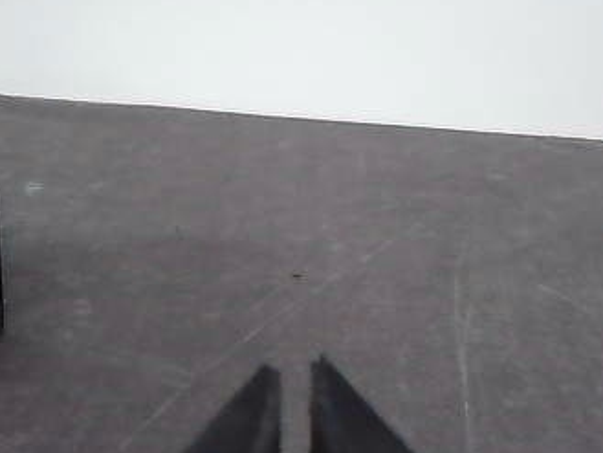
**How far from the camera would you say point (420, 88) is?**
74.2 cm.

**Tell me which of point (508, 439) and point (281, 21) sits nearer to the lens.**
Point (508, 439).

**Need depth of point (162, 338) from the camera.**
41.0 cm.

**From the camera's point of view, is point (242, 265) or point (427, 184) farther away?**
Point (427, 184).

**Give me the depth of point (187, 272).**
47.3 cm.

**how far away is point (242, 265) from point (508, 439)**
18.6 cm.

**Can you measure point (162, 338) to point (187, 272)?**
6.9 cm.

